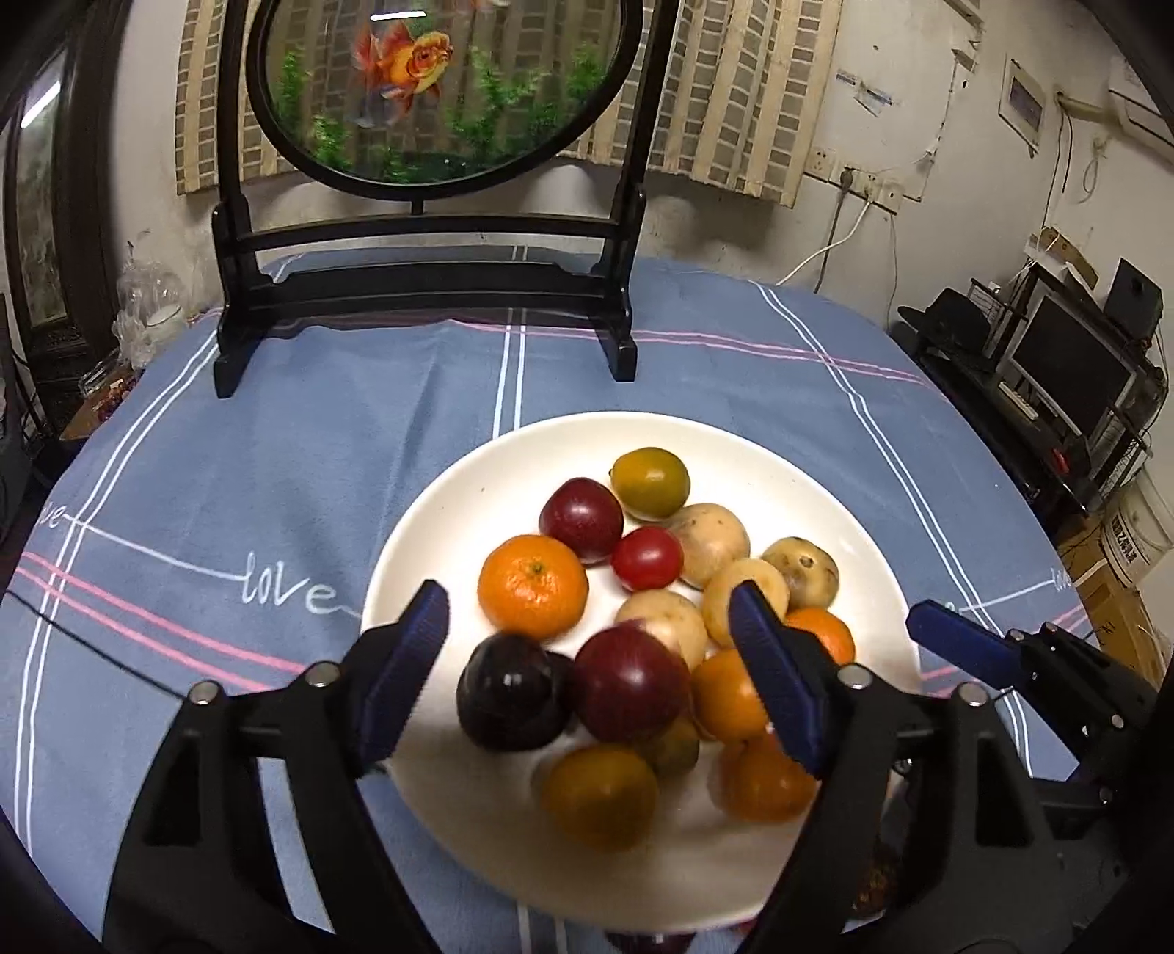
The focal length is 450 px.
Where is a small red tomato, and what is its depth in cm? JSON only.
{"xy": [648, 558], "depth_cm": 19.0}
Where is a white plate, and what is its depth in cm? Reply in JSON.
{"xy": [441, 514], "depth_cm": 20.0}
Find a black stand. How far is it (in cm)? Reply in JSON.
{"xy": [434, 294], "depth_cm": 34.5}
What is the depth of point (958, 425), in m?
0.387
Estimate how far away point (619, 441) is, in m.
0.255
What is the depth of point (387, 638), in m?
0.086
